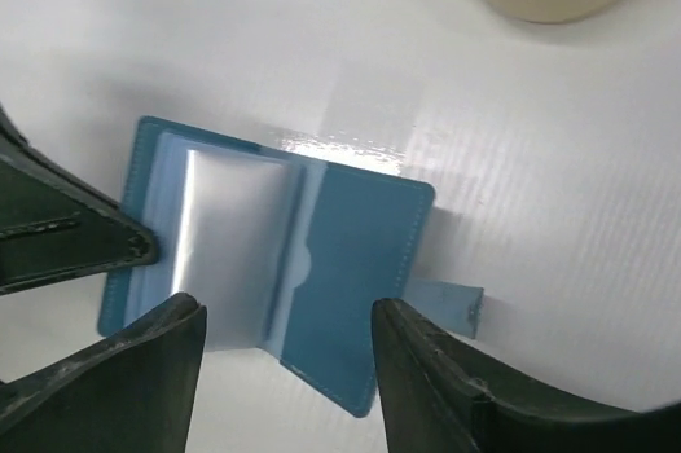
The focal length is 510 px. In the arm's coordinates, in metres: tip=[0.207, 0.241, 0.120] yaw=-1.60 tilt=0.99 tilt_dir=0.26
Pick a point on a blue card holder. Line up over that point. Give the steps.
Blue card holder: pixel (350, 273)
Going straight down, the gripper lands at: (361, 294)
Error right in the image ≈ -0.005 m
Error up in the image ≈ 0.009 m
Image right, in the arm's axes = (cos(yaw), sin(yaw)) = (cos(-1.60), sin(-1.60)) = (-0.029, -1.000)
Image up, in the arm's axes = (-sin(yaw), cos(yaw)) = (1.000, -0.029)
Move = error right * image right + error up * image up = -0.005 * (-0.029, -1.000) + 0.009 * (1.000, -0.029) = (0.009, 0.005) m
New position = tip + move = (0.207, 0.241) + (0.009, 0.005) = (0.216, 0.246) m
Distance to move = sqrt(0.009^2 + 0.005^2) = 0.010 m
Lined up already (within 0.02 m)? 0.010 < 0.02, so yes
